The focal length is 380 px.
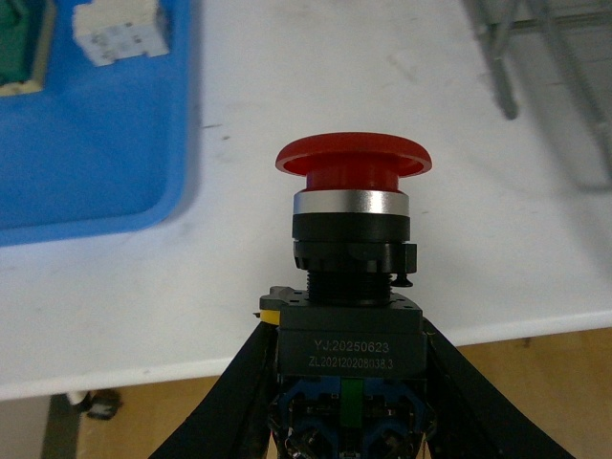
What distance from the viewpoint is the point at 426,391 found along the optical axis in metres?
0.079

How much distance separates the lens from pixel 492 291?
27.3cm

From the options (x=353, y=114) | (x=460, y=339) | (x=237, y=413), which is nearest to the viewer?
(x=237, y=413)

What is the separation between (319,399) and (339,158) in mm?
51

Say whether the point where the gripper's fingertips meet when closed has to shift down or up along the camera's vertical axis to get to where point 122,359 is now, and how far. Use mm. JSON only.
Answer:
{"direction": "down", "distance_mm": 66}

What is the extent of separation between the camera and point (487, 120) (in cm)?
32.8

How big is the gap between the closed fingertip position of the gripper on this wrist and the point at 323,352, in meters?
0.024

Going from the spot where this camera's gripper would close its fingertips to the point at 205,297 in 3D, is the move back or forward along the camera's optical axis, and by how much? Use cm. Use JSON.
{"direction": "forward", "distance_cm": 18.0}

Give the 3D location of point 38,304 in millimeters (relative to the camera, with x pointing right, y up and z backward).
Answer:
(-202, -52, -286)

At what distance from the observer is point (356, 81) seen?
1.149 feet

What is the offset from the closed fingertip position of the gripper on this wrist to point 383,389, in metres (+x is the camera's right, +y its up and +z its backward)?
(0.007, -0.011, 0.023)

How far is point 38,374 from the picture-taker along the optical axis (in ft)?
0.877

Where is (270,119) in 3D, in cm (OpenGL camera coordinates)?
(-3.2, 10.3, -33.9)

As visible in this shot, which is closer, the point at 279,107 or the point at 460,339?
the point at 460,339

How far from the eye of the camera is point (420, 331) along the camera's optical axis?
78 millimetres

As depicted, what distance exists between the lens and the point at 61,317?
0.281 m

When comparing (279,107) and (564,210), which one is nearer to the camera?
(564,210)

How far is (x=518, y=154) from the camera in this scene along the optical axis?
0.314 m

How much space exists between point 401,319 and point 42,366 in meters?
0.292

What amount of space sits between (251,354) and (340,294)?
23mm

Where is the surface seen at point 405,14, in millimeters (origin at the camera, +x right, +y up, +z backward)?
(100, 221, -380)

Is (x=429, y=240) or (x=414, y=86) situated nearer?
(x=429, y=240)

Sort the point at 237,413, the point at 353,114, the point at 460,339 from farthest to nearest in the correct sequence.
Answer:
1. the point at 353,114
2. the point at 460,339
3. the point at 237,413

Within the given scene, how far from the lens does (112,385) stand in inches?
10.58

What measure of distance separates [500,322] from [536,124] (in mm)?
177

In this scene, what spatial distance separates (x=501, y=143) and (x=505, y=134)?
0.011 metres

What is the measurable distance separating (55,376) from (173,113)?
21.6 cm
